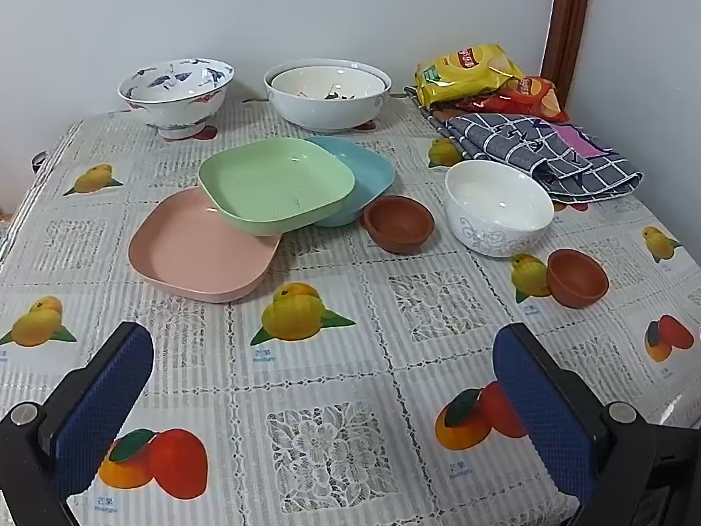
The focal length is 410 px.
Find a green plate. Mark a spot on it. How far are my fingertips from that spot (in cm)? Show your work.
Where the fingertips would meet: pixel (323, 317), depth: about 13.1 cm
Green plate: pixel (277, 184), depth: about 42.8 cm
Forward = object depth - fingertip depth = 42.8 - 13.1 = 29.7 cm
Right of the fingertips: about -4.9 cm
Down from the fingertips: about -6.3 cm
Straight-line distance = sqrt(forward^2 + right^2 + down^2) = sqrt(29.7^2 + (-4.9)^2 + (-6.3)^2) = 30.8 cm
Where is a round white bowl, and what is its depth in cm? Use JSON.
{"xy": [185, 106], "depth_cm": 51.1}
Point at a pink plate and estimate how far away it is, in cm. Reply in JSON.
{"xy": [185, 247], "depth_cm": 39.0}
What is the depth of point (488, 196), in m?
0.434
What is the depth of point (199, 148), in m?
0.548
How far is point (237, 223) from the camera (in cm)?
34.7
